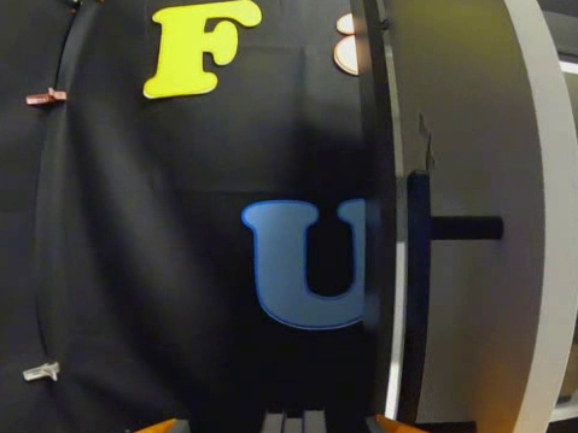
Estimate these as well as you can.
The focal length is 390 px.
the spot at 255,77 or the spot at 524,294 nearer to camera -> The spot at 524,294
the spot at 550,47 or the spot at 126,321 nearer to camera -> The spot at 550,47
If I'm looking through this camera, how far away is the spot at 28,15? Give it in centimetres. -> Roughly 67.3 cm
In this picture, how far from the camera is the spot at 126,253? Give it in centimetres. -> Roughly 85.9 cm
How far is the spot at 255,77 located from the spot at 340,83? Give it in centimetres. -> Roughly 20.8 cm
Need depth of the spot at 340,83 from the camera. Give it in centimetres. -> Roughly 88.3 cm
